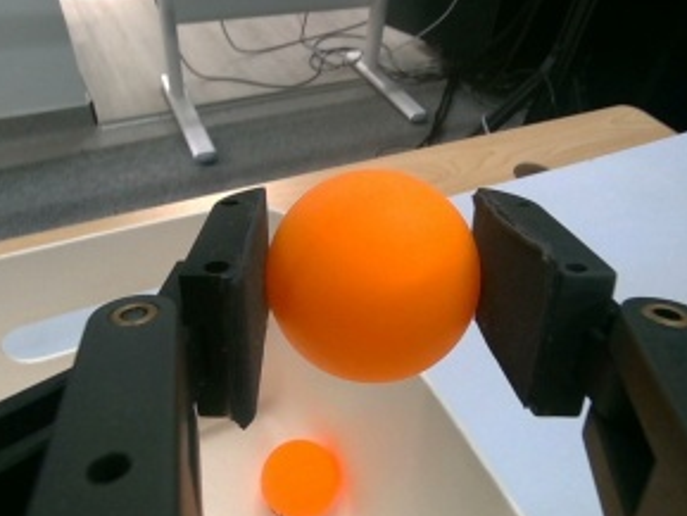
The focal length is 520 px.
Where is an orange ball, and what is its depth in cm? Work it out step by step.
Position in the image: (300, 474)
Edge pixels: (262, 481), (338, 481)
Size in the image = 338 − 262 = 76 px
Real size ≈ 4.0 cm
Distance from the camera = focal length × real size ÷ size in the image = 520 × 4.0 ÷ 76 = 27.4 cm
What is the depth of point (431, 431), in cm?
17.5
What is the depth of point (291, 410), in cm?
29.6
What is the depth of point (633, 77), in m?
1.469
